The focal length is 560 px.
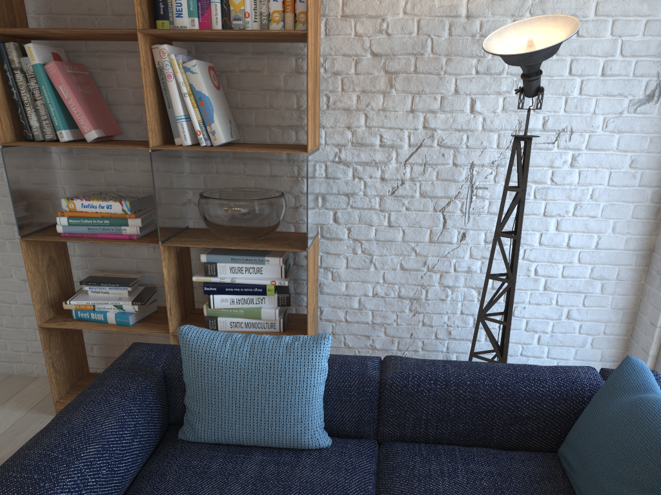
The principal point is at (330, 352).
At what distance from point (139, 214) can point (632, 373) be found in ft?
6.94

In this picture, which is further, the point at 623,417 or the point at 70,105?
the point at 70,105

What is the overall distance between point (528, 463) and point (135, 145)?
6.47ft

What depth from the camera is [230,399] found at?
188 cm

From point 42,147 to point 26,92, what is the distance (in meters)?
0.33

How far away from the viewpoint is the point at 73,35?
2266 mm

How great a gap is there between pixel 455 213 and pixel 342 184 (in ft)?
1.83

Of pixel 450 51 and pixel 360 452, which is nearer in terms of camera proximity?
pixel 360 452

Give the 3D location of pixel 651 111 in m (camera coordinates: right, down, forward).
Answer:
(1.39, -1.04, 2.44)

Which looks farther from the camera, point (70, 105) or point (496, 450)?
point (70, 105)

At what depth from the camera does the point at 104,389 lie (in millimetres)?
1842

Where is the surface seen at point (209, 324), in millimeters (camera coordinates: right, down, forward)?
(-573, -131, 2665)

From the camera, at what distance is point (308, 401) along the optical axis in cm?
189

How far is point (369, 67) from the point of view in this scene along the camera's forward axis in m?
2.48

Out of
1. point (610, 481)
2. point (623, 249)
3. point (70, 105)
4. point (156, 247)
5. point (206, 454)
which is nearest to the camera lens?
point (610, 481)

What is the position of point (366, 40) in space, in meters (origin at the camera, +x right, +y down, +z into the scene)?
(0.16, -1.35, 2.44)

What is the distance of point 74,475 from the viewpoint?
1.49 m

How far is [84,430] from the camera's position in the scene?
163 centimetres

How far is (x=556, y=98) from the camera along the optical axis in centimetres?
245

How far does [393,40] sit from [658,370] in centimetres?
191

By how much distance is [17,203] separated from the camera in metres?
2.50

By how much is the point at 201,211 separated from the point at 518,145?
1.35 metres

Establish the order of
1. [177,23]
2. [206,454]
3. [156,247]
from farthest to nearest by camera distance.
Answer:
[156,247]
[177,23]
[206,454]
